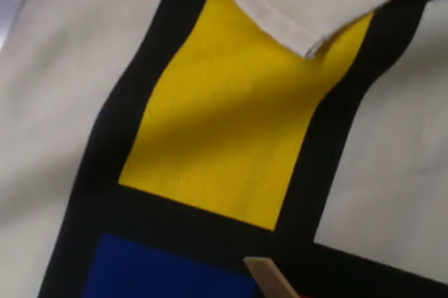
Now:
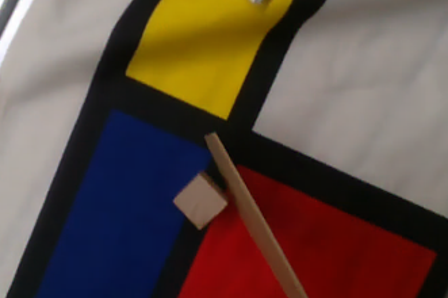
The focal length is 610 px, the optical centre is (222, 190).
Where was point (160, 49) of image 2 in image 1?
[167, 141]
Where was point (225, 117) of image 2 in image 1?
[271, 226]
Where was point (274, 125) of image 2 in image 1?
[343, 231]
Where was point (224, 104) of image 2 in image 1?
[267, 209]
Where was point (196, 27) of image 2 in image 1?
[218, 104]
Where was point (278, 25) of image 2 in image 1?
[338, 85]
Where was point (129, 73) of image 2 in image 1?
[123, 181]
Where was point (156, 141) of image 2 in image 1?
[173, 275]
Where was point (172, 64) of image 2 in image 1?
[187, 160]
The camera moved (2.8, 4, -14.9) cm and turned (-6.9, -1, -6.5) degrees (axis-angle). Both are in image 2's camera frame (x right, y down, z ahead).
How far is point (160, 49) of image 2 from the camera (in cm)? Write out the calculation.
In image 1: (167, 141)
Lens distortion: small
Corrected for the turn = (167, 141) rotated by (6.9, 1, 6.5) degrees = (187, 61)
Disparity in x = 187 - 160 = 27 px
Pixels from centre = 187 - 222 = -35 px
Depth = (focal length * move right - pixels from centre * move ahead) / disparity = (610 * 2.8 - (-35) * (-14.9)) / 27 = (1708 - 521.5) / 27 = 1186.5 / 27 = 43.9 cm
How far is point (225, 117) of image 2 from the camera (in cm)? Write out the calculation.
In image 1: (271, 226)
Lens distortion: small
Corrected for the turn = (271, 226) rotated by (6.9, 1, 6.5) degrees = (281, 159)
Disparity in x = 281 - 225 = 56 px
Pixels from centre = 281 - 222 = 59 px
Depth = (focal length * move right - pixels from centre * move ahead) / disparity = (610 * 2.8 - 59 * (-14.9)) / 56 = (1708 - (-879.1)) / 56 = 2587.1 / 56 = 46.2 cm
